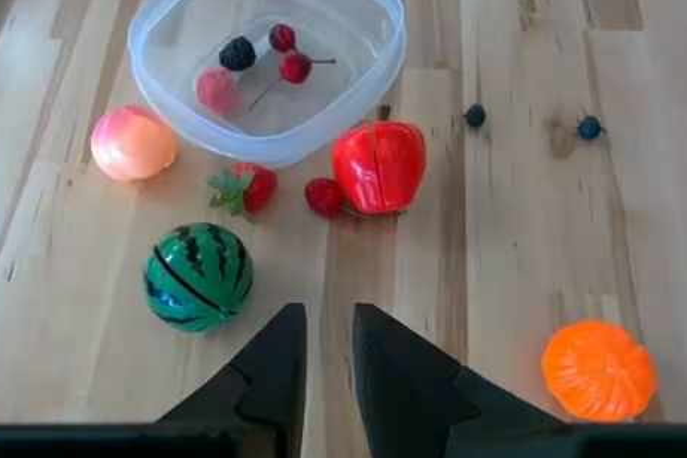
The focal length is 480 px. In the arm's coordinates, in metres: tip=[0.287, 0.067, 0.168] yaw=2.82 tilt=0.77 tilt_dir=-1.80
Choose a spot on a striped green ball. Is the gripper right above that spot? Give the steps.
Striped green ball: pixel (198, 267)
Spot straight below the gripper: (344, 406)
Error right in the picture ~ -0.072 m
Error up in the picture ~ 0.065 m
Picture right, in the arm's axes = (cos(yaw), sin(yaw)) = (cos(2.82), sin(2.82)) = (-0.949, 0.316)
Picture up, in the arm's axes = (-sin(yaw), cos(yaw)) = (-0.316, -0.949)
Move = error right * picture right + error up * picture up = -0.072 * (-0.949, 0.316) + 0.065 * (-0.316, -0.949) = (0.048, -0.084) m
New position = tip + move = (0.287, 0.067) + (0.048, -0.084) = (0.335, -0.017) m
Length of the move = sqrt(0.048**2 + (-0.084)**2) = 0.097 m
Lined up (within 0.02 m)? 0.097 >= 0.02, so no
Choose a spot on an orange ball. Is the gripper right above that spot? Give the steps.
Orange ball: pixel (133, 137)
Spot straight below the gripper: (344, 406)
Error right in the picture ~ -0.127 m
Error up in the picture ~ 0.162 m
Picture right, in the arm's axes = (cos(yaw), sin(yaw)) = (cos(2.82), sin(2.82)) = (-0.949, 0.316)
Picture up, in the arm's axes = (-sin(yaw), cos(yaw)) = (-0.316, -0.949)
Move = error right * picture right + error up * picture up = -0.127 * (-0.949, 0.316) + 0.162 * (-0.316, -0.949) = (0.069, -0.194) m
New position = tip + move = (0.287, 0.067) + (0.069, -0.194) = (0.356, -0.127) m
Length of the move = sqrt(0.069**2 + (-0.194)**2) = 0.206 m
Lined up (within 0.02 m)? 0.206 >= 0.02, so no
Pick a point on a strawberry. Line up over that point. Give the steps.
Strawberry: pixel (246, 182)
Spot straight below the gripper: (344, 406)
Error right in the picture ~ -0.055 m
Error up in the picture ~ 0.133 m
Picture right, in the arm's axes = (cos(yaw), sin(yaw)) = (cos(2.82), sin(2.82)) = (-0.949, 0.316)
Picture up, in the arm's axes = (-sin(yaw), cos(yaw)) = (-0.316, -0.949)
Move = error right * picture right + error up * picture up = -0.055 * (-0.949, 0.316) + 0.133 * (-0.316, -0.949) = (0.010, -0.144) m
New position = tip + move = (0.287, 0.067) + (0.010, -0.144) = (0.297, -0.077) m
Length of the move = sqrt(0.010**2 + (-0.144)**2) = 0.144 m
Lined up already (within 0.02 m)? 0.144 >= 0.02, so no
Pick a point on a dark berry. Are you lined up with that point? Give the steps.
Dark berry: pixel (239, 55)
Spot straight below the gripper: (344, 406)
Error right in the picture ~ -0.065 m
Error up in the picture ~ 0.243 m
Picture right, in the arm's axes = (cos(yaw), sin(yaw)) = (cos(2.82), sin(2.82)) = (-0.949, 0.316)
Picture up, in the arm's axes = (-sin(yaw), cos(yaw)) = (-0.316, -0.949)
Move = error right * picture right + error up * picture up = -0.065 * (-0.949, 0.316) + 0.243 * (-0.316, -0.949) = (-0.015, -0.251) m
New position = tip + move = (0.287, 0.067) + (-0.015, -0.251) = (0.272, -0.184) m
Length of the move = sqrt((-0.015)**2 + (-0.251)**2) = 0.251 m
Lined up (within 0.02 m)? 0.251 >= 0.02, so no
